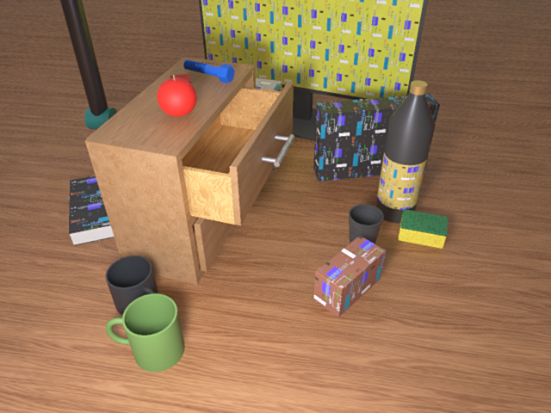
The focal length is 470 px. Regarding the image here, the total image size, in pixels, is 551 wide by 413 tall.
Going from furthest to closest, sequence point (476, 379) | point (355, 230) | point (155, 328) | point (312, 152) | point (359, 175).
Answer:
point (312, 152)
point (359, 175)
point (355, 230)
point (155, 328)
point (476, 379)

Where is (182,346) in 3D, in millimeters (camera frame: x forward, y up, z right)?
(797, -235, -155)

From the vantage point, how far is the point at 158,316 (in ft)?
2.672

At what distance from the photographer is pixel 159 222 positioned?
2.764ft

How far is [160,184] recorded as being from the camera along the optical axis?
78.4cm

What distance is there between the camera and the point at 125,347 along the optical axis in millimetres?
814

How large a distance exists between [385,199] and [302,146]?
0.354 m

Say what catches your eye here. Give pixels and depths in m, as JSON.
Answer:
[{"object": "box", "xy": [355, 136], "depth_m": 1.117}, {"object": "mug", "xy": [128, 277], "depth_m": 0.903}, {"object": "sponge", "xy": [423, 228], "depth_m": 0.983}, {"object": "bottle", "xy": [405, 154], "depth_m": 0.947}]

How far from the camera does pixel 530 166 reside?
122.7 centimetres

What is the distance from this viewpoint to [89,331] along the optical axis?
33.05 inches

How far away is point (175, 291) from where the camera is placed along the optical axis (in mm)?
910

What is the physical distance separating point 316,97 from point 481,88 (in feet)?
1.838

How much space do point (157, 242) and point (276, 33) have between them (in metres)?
0.698

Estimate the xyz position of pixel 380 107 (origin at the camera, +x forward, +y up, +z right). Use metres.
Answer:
(1.085, 0.225, 0.241)

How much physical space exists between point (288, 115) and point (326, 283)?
371 mm

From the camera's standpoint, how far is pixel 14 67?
1.762 metres

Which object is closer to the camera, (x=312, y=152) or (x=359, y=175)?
(x=359, y=175)

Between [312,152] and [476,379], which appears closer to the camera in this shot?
[476,379]
